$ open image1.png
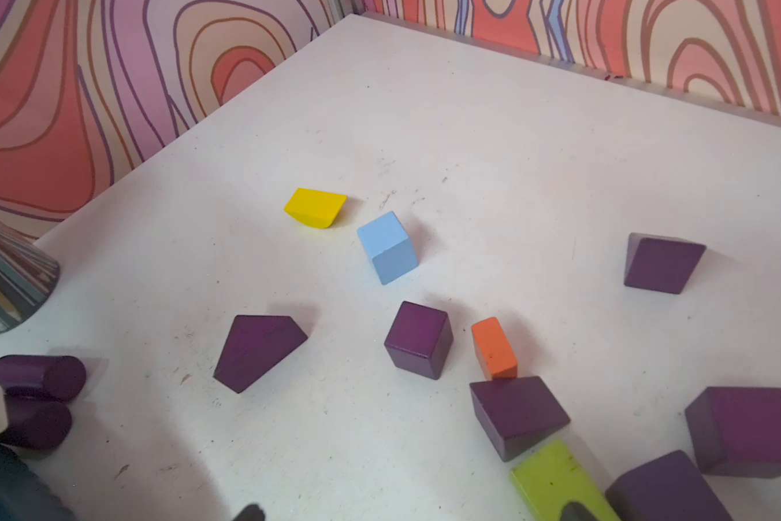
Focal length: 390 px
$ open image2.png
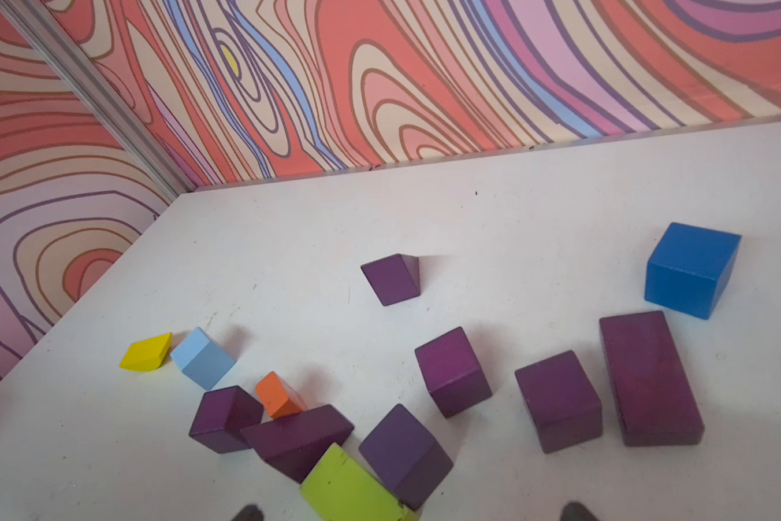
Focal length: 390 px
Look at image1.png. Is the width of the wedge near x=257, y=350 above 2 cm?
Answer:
yep
